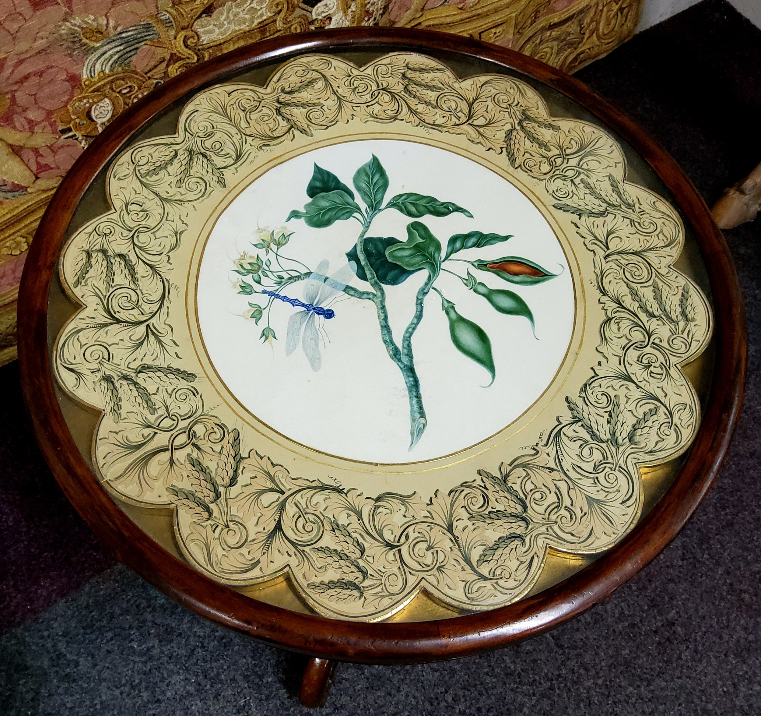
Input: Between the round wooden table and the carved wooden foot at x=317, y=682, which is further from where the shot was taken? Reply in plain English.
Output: The carved wooden foot lies farther out.
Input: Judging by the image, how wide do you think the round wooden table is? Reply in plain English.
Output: 23.4 inches
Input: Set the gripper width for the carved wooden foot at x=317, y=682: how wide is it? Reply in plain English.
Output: Close to 1.2 inches.
